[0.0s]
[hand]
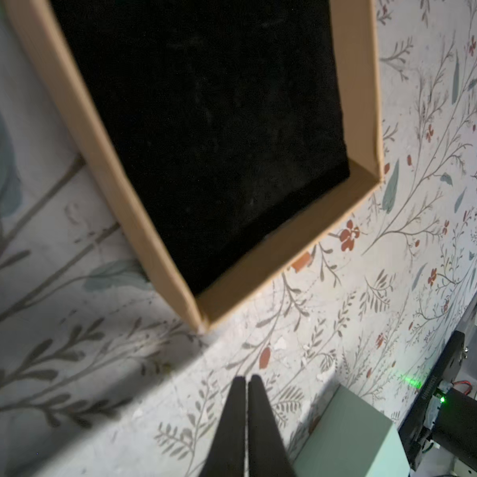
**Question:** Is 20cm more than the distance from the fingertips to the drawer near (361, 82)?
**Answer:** Yes

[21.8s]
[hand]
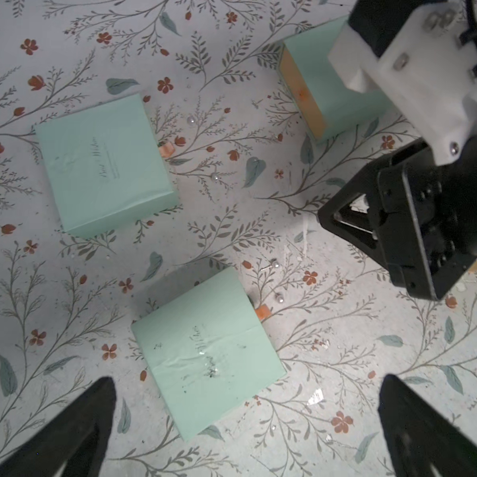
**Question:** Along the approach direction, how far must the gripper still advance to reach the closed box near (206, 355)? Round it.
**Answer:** 8cm

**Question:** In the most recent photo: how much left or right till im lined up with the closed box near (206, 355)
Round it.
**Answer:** Left 3cm

